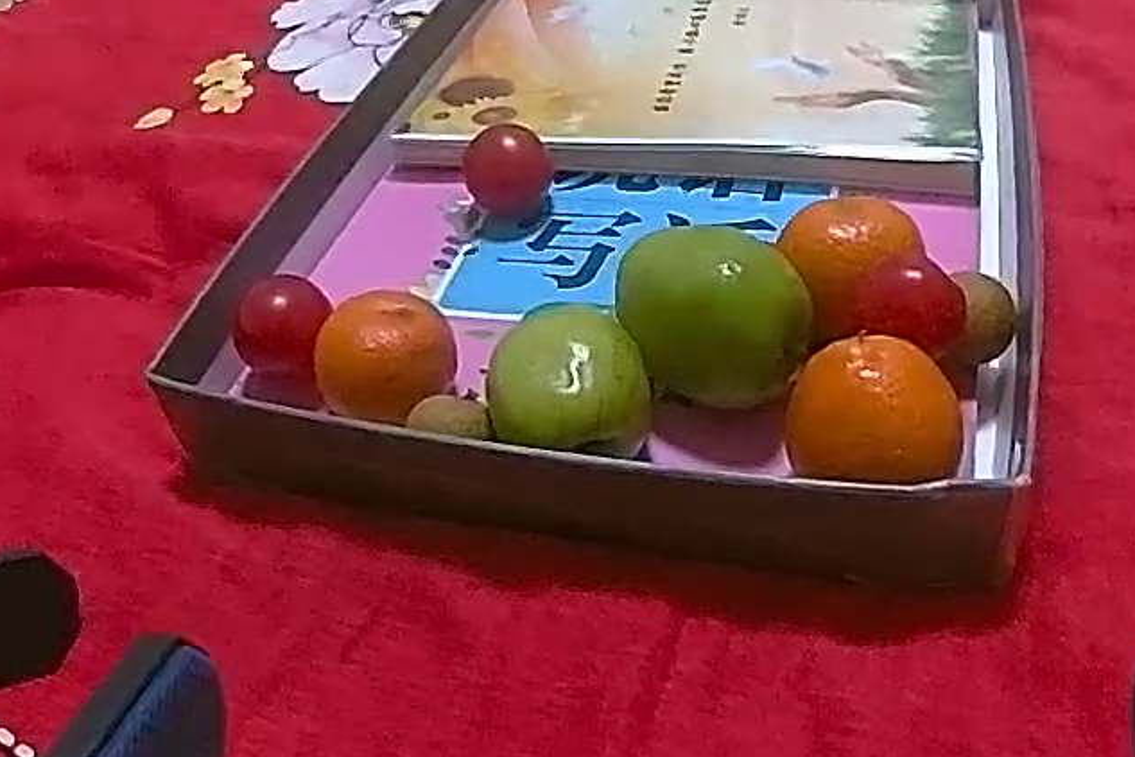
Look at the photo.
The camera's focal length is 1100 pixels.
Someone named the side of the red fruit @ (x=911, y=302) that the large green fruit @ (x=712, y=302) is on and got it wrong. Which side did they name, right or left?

Right

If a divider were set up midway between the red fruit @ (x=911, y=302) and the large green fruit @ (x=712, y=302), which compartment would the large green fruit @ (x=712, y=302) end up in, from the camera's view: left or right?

Left

